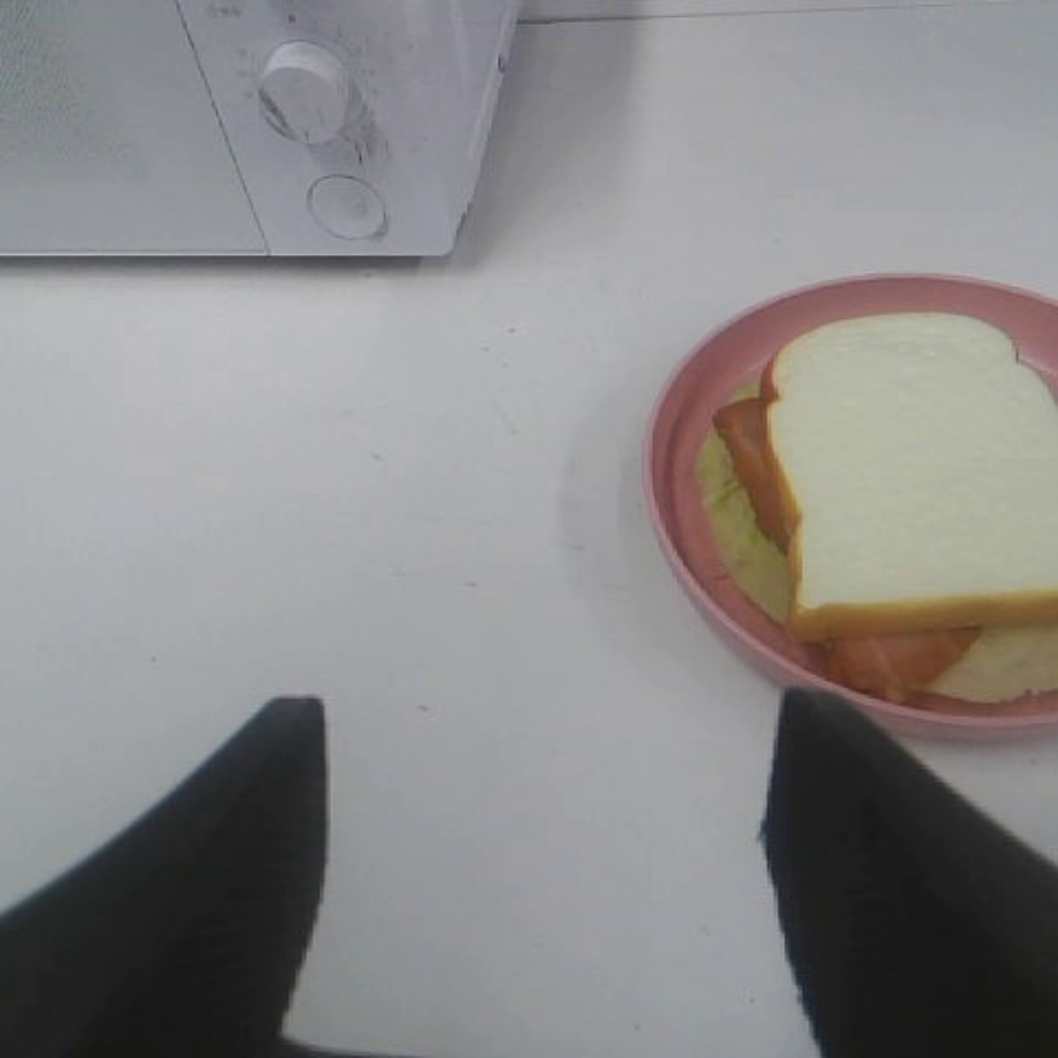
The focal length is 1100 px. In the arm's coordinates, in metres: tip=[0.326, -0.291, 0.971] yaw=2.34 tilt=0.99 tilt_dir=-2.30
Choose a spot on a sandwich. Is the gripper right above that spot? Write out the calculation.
Sandwich: at (944, 474)
Where the gripper would land: below the image
Error right in the image ≈ 0.121 m
Error up in the image ≈ 0.177 m
Image right, in the arm's axes = (cos(yaw), sin(yaw)) = (cos(2.34), sin(2.34)) = (-0.696, 0.718)
Image up, in the arm's axes = (-sin(yaw), cos(yaw)) = (-0.718, -0.696)
Move = error right * image right + error up * image up = 0.121 * (-0.696, 0.718) + 0.177 * (-0.718, -0.696) = (-0.211, -0.036) m
Goal = tip + move = (0.326, -0.291) + (-0.211, -0.036) = (0.115, -0.327) m
Distance to move = sqrt((-0.211)^2 + (-0.036)^2) = 0.214 m
Lined up (within 0.02 m)? 0.214 >= 0.02, so no
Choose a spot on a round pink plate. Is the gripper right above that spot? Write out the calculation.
Round pink plate: at (693, 444)
Where the gripper would land: below the image
Error right in the image ≈ 0.041 m
Error up in the image ≈ 0.223 m
Image right, in the arm's axes = (cos(yaw), sin(yaw)) = (cos(2.34), sin(2.34)) = (-0.696, 0.718)
Image up, in the arm's axes = (-sin(yaw), cos(yaw)) = (-0.718, -0.696)
Move = error right * image right + error up * image up = 0.041 * (-0.696, 0.718) + 0.223 * (-0.718, -0.696) = (-0.189, -0.126) m
Goal = tip + move = (0.326, -0.291) + (-0.189, -0.126) = (0.137, -0.417) m
Distance to move = sqrt((-0.189)^2 + (-0.126)^2) = 0.227 m
Lined up (within 0.02 m)? 0.227 >= 0.02, so no
